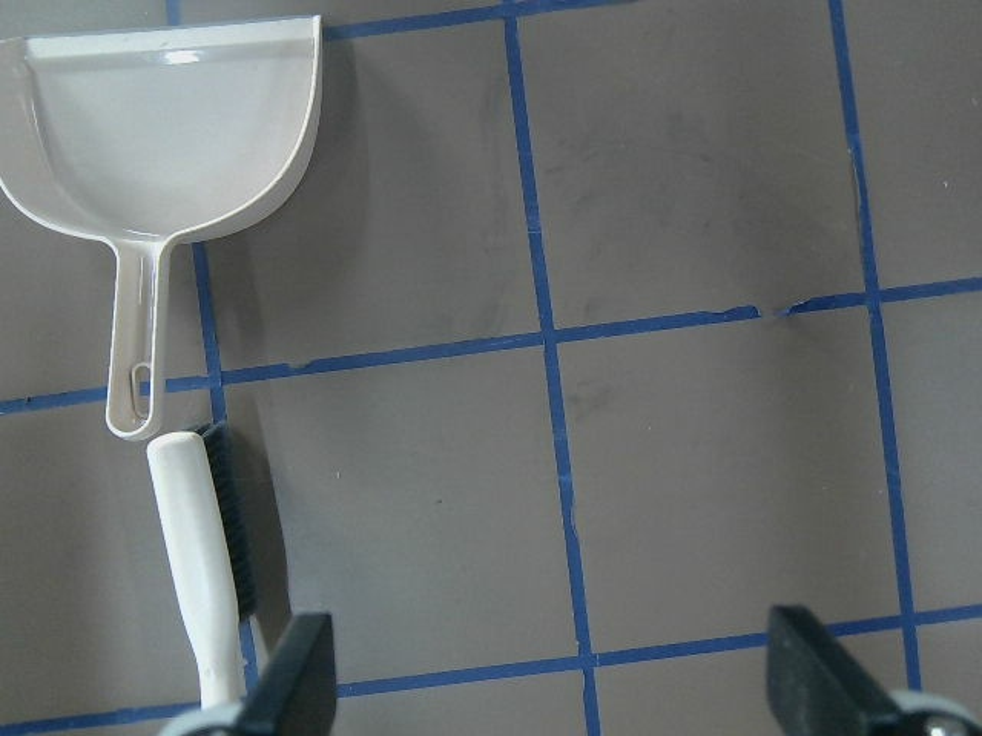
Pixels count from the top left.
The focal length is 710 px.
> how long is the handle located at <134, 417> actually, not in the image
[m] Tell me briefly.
I'd say 0.129 m.
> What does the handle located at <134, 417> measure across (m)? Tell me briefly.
My estimate is 0.033 m.
